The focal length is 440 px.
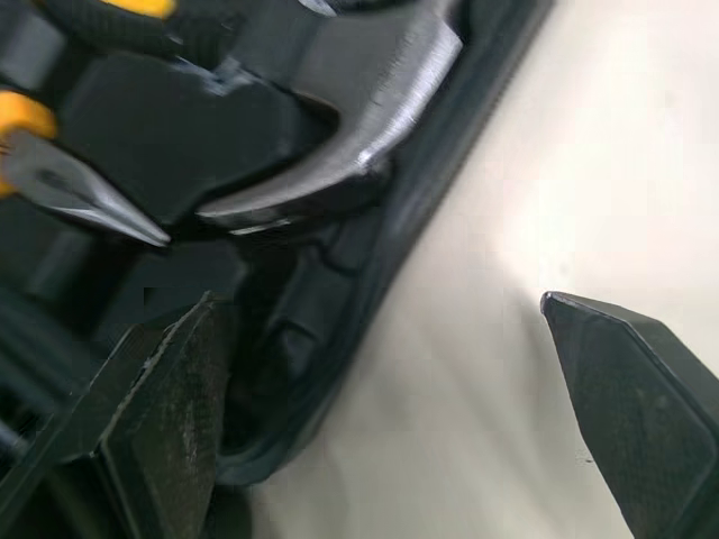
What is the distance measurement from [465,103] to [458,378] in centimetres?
6.7

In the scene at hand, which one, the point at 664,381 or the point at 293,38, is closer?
the point at 664,381

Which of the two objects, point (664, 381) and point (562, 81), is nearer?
point (664, 381)

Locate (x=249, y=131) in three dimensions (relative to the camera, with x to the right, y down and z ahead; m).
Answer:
(-0.030, -0.038, 0.121)

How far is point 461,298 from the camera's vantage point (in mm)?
114

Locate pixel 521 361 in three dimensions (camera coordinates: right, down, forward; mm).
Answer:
(40, 22, 108)

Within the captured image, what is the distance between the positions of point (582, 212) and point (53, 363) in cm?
14.7

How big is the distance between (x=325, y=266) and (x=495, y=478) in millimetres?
66

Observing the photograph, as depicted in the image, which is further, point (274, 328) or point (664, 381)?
point (274, 328)

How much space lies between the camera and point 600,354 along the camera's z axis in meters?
0.077

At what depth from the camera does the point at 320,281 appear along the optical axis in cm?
11.5

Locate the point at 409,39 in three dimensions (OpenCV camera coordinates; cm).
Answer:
(1.2, -5.6, 10.6)

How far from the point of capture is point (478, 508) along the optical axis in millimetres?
103

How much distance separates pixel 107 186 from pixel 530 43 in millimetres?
127

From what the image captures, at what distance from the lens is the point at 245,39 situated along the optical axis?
126 millimetres

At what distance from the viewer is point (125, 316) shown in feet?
0.399

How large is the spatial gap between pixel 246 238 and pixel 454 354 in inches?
2.42

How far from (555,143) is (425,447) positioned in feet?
0.281

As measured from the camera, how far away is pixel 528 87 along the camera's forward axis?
0.120 metres

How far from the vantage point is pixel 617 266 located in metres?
0.106

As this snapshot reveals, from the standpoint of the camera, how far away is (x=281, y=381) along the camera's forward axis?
11.1 cm
